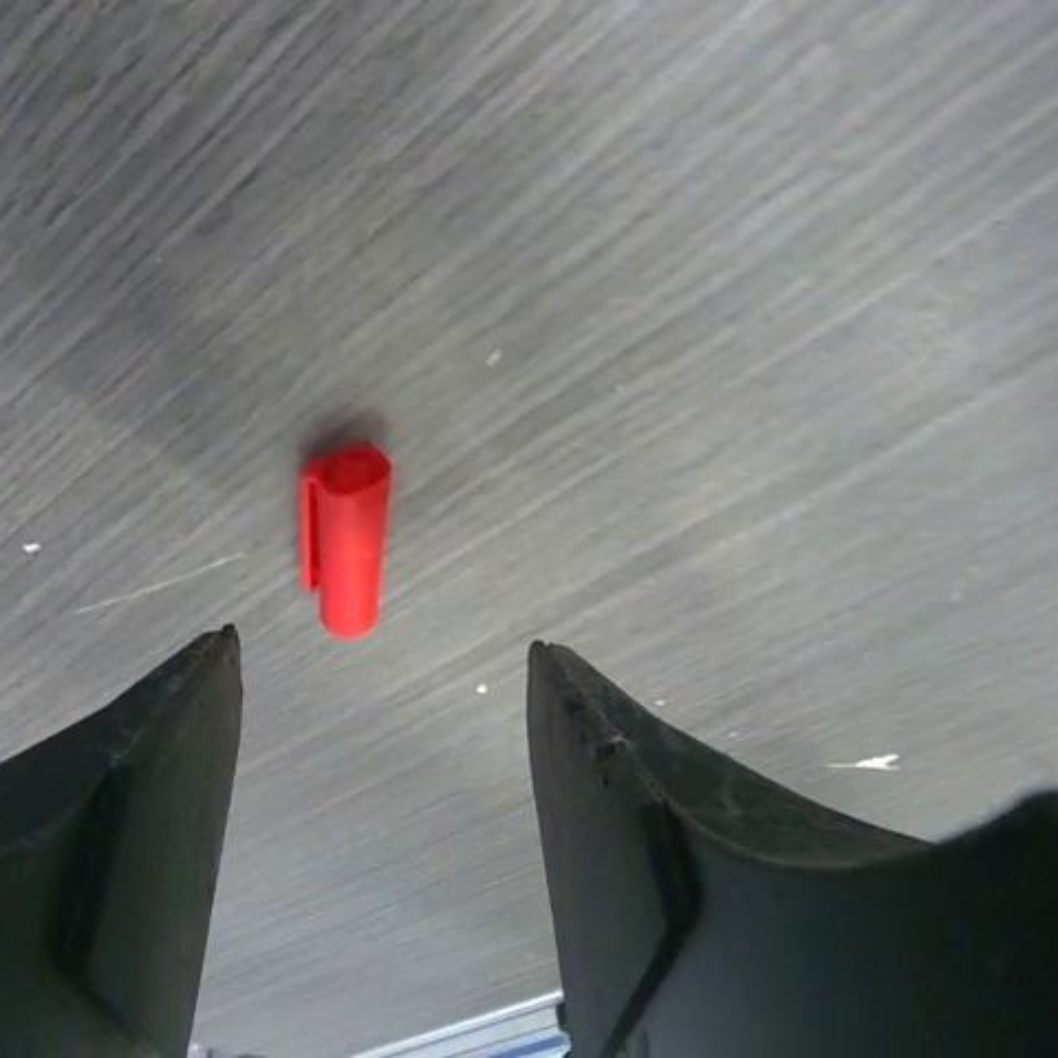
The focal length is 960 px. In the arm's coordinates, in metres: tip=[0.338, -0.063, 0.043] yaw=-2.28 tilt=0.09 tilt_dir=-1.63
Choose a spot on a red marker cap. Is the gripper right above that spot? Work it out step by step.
Red marker cap: at (347, 474)
Where the gripper would land: (373, 559)
Error right in the image ≈ -0.004 m
Error up in the image ≈ 0.017 m
Image right, in the arm's axes = (cos(yaw), sin(yaw)) = (cos(-2.28), sin(-2.28)) = (-0.651, -0.759)
Image up, in the arm's axes = (-sin(yaw), cos(yaw)) = (0.759, -0.651)
Move = error right · image right + error up · image up = -0.004 · (-0.651, -0.759) + 0.017 · (0.759, -0.651) = (0.016, -0.008) m
Goal = tip + move = (0.338, -0.063) + (0.016, -0.008) = (0.354, -0.071) m
Distance to move = √(0.016² + (-0.008)²) = 0.018 m
Lined up (within 0.02 m)? 0.018 < 0.02, so yes
